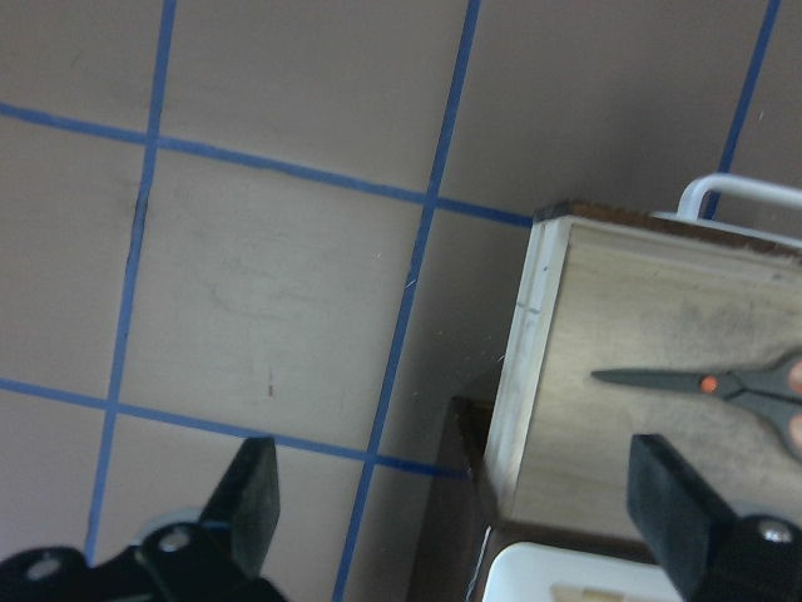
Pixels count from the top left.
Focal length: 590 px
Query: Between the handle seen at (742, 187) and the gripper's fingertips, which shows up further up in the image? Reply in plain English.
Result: The handle seen at (742, 187) is further up in the image.
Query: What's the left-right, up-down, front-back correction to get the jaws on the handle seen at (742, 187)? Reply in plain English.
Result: Approximately 18.7 centimeters to the right, 6.4 centimeters up and 22.2 centimeters forward.
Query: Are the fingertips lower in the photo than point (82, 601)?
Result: No.
